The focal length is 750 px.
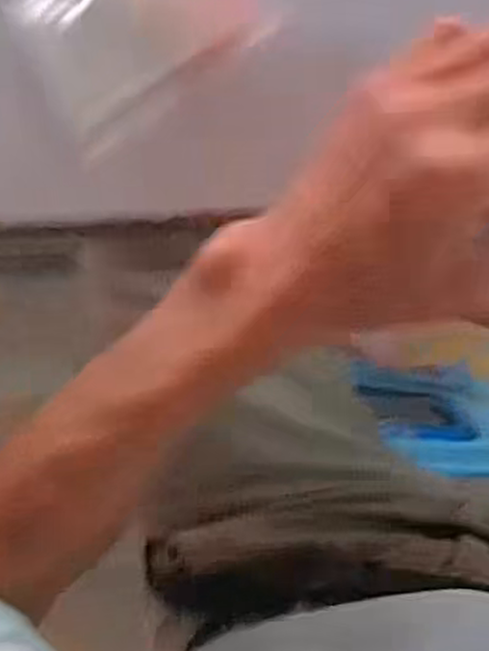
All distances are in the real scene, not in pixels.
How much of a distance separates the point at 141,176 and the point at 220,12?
0.271ft

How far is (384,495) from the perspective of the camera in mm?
455

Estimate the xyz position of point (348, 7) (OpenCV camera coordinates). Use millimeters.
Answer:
(53, -158, 399)

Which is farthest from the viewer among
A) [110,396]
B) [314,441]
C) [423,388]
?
[423,388]

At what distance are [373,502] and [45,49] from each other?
0.300 m

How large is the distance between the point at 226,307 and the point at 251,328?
14 millimetres

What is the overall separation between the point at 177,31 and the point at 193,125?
0.134 ft

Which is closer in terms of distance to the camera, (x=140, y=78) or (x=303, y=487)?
(x=140, y=78)

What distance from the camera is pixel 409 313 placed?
0.277 meters

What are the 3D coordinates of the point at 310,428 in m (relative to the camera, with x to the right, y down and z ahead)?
(0.045, 0.070, 0.498)

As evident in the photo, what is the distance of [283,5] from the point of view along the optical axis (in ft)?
1.260

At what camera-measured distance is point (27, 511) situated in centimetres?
34.1

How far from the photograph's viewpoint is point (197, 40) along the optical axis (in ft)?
1.207

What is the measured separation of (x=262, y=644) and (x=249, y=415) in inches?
7.63

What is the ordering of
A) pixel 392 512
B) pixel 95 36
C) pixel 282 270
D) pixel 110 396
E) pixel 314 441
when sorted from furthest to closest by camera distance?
pixel 314 441
pixel 392 512
pixel 95 36
pixel 110 396
pixel 282 270

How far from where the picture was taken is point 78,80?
1.189ft

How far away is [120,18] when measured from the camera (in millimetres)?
357

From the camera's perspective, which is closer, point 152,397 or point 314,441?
point 152,397

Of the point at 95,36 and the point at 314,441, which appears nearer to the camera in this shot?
the point at 95,36

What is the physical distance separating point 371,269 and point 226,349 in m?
0.067

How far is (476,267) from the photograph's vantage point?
265 millimetres

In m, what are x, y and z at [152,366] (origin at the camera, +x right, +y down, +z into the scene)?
(-0.038, 0.018, 0.314)

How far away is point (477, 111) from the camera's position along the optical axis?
9.74 inches
